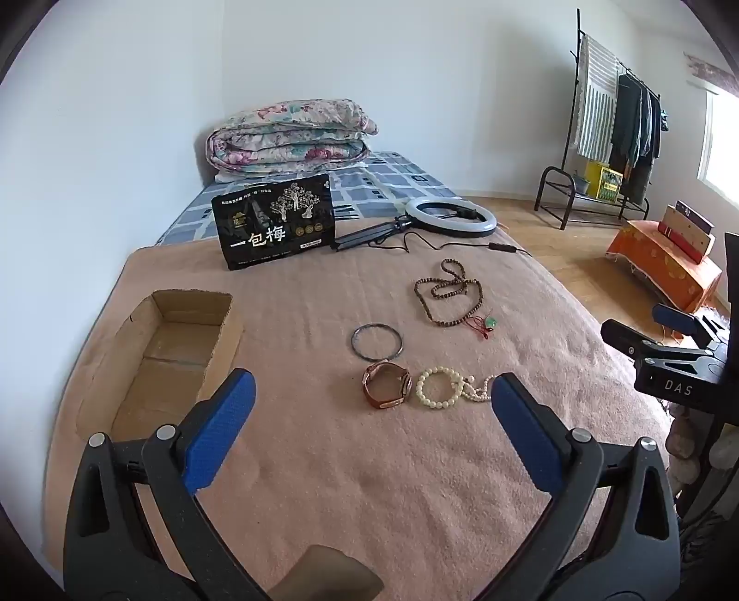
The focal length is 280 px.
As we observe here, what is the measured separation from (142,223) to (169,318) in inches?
17.04

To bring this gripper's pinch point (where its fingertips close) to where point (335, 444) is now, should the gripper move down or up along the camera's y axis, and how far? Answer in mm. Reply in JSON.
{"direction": "down", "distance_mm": 127}

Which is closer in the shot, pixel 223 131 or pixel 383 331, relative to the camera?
pixel 383 331

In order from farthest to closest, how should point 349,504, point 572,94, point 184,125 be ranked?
point 572,94, point 184,125, point 349,504

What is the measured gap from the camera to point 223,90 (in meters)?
1.16

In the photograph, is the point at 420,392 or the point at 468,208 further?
the point at 468,208

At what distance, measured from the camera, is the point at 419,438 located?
0.28 meters

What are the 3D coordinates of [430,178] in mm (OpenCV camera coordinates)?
(256, -482, 1137)

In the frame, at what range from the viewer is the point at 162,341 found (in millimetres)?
347

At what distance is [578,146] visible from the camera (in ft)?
4.48

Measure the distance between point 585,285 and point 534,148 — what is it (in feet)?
4.19

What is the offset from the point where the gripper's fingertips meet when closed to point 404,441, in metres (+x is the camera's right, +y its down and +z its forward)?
(0.036, 0.126, 0.142)

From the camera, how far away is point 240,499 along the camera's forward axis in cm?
20.6

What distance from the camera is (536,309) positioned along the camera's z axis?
1.468ft

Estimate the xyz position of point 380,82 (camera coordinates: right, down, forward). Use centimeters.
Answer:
(5.7, -122.3, 134.3)

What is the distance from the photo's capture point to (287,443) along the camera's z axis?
0.868 feet

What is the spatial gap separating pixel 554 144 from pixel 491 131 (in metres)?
0.67

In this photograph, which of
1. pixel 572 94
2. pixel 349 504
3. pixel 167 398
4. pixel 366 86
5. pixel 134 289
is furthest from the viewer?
pixel 572 94

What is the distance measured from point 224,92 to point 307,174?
0.85m

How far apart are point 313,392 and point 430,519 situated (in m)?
0.20

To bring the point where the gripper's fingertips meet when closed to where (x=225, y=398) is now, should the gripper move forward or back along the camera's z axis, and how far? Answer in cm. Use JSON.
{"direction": "back", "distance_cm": 4.6}

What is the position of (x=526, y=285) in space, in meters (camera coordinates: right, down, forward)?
(0.307, -0.010, 0.502)

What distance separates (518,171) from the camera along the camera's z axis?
1.86 metres

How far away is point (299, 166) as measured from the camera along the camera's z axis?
44.38 inches

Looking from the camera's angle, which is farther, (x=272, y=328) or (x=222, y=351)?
(x=272, y=328)

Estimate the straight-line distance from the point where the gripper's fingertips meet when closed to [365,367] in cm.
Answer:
23.0

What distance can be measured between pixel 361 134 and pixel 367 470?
47.78 inches
